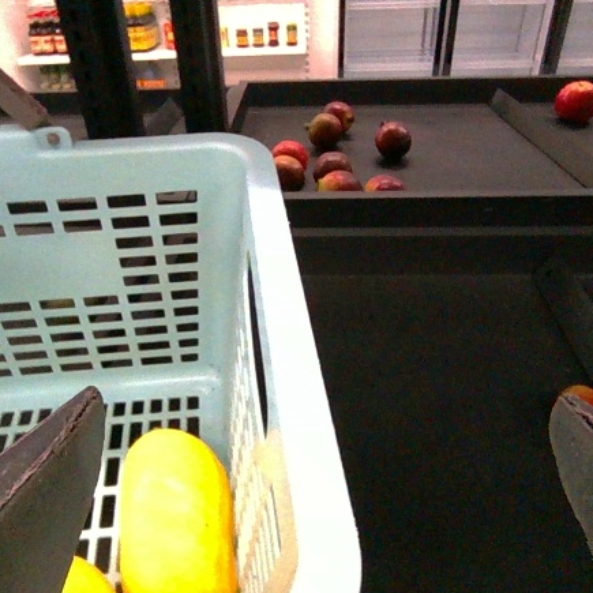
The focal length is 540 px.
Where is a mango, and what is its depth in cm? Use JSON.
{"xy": [177, 520], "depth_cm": 26.2}
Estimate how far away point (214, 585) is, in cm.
25.3
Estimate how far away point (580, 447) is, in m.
0.091
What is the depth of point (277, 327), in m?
0.195
